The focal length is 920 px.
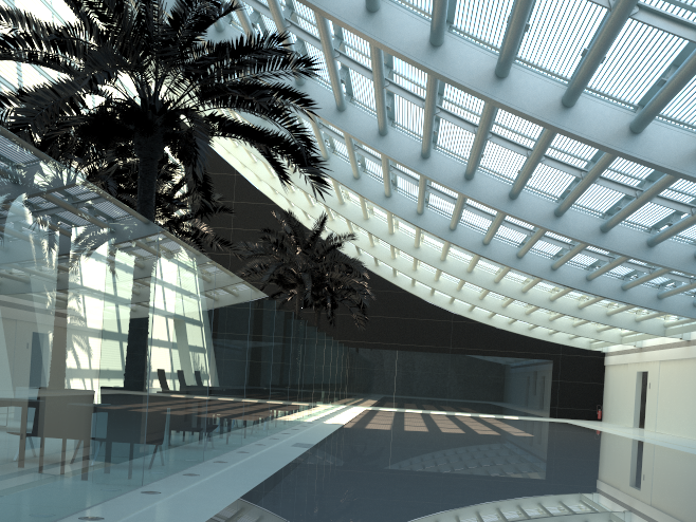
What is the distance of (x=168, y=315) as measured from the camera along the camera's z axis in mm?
10049

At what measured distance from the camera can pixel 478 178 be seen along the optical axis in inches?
727

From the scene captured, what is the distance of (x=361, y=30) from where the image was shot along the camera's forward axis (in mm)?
12646

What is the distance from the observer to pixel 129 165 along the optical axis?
19395mm

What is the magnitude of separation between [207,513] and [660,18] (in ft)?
21.4

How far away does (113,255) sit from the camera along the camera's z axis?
26.8 ft

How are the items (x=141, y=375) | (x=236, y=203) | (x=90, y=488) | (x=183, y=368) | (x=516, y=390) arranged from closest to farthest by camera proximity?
(x=90, y=488), (x=141, y=375), (x=183, y=368), (x=516, y=390), (x=236, y=203)

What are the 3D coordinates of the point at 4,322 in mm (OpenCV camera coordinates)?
(-2197, 406, 6017)

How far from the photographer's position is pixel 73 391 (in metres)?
7.26

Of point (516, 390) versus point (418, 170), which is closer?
point (418, 170)

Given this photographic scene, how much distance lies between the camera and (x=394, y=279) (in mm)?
42750

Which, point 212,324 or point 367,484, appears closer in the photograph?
point 367,484

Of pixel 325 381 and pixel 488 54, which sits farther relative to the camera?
pixel 325 381

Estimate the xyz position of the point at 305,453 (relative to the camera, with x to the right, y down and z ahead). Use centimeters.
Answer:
(-70, 315, 1486)

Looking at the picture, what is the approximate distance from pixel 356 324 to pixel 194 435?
28.1 metres

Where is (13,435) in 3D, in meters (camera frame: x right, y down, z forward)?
(-2.23, 1.17, 6.16)

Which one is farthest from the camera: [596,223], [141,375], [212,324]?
[596,223]

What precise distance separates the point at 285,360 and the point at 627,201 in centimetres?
778

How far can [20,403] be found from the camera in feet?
20.6

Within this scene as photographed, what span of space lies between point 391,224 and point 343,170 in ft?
14.6

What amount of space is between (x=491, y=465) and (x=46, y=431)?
9479 mm

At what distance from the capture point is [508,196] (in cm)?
1837

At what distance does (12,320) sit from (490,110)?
364 inches
